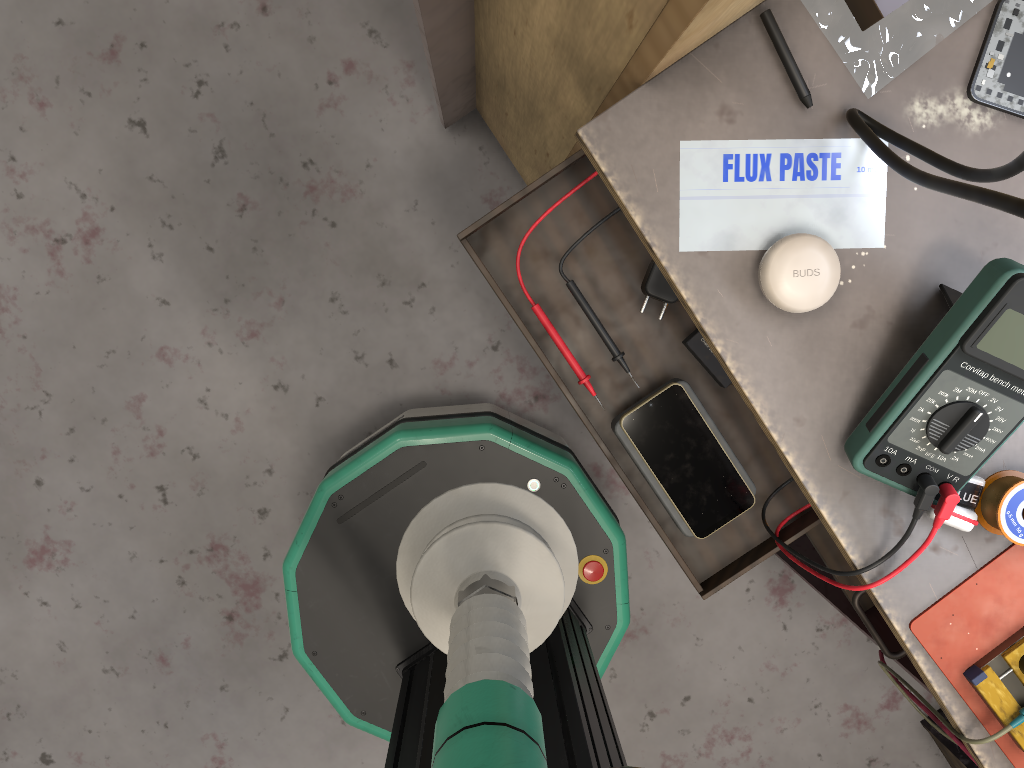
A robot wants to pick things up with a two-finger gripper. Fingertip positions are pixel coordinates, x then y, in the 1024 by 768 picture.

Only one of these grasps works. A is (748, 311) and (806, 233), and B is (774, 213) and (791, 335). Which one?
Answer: B

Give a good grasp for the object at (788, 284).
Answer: [[764, 220], [819, 326]]

